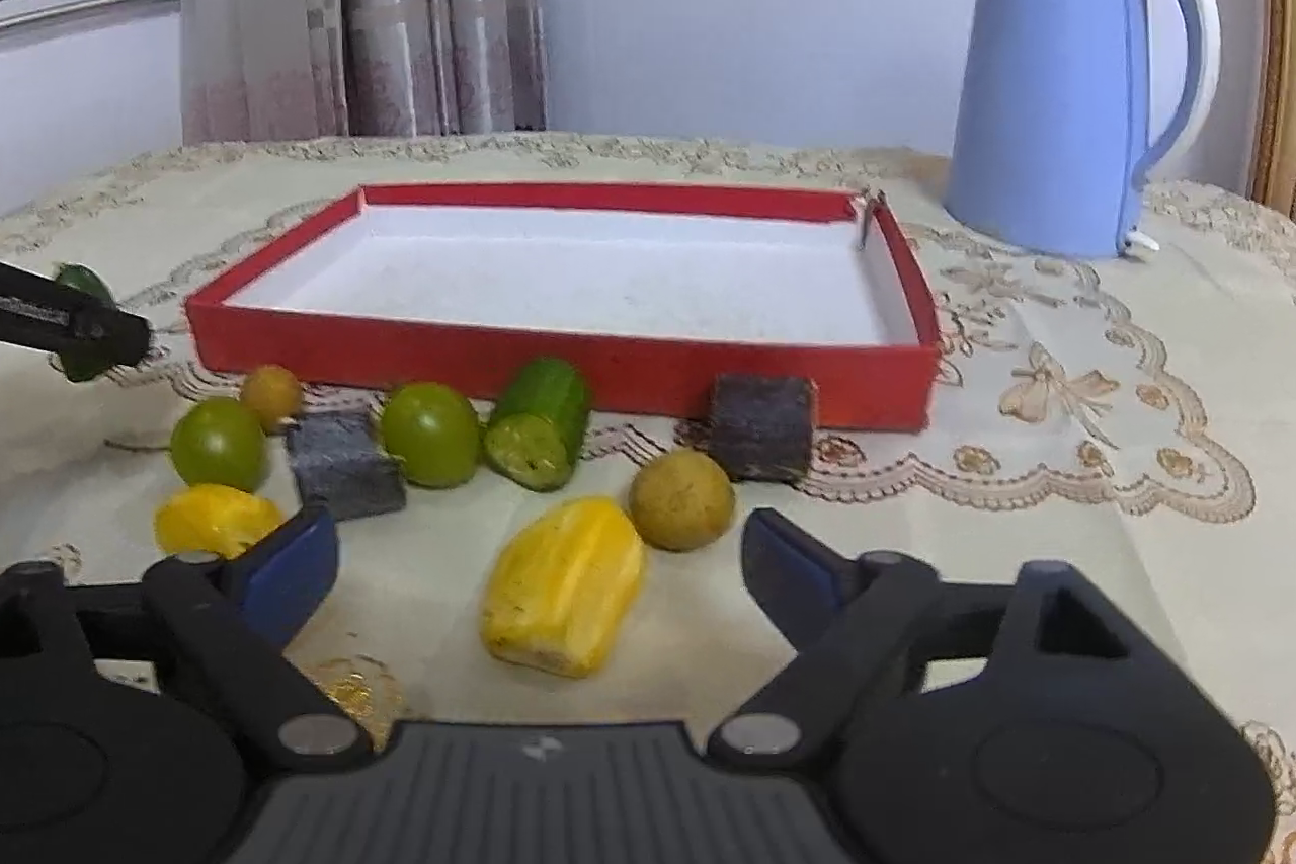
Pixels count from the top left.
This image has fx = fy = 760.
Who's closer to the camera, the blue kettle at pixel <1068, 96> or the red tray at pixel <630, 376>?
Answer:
the red tray
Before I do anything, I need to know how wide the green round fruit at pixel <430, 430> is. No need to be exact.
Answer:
about 3 centimetres
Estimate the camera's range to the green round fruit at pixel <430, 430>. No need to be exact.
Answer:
about 24 centimetres
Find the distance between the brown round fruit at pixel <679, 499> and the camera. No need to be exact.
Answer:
about 21 centimetres
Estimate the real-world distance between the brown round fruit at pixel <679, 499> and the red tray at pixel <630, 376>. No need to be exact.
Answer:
about 7 centimetres
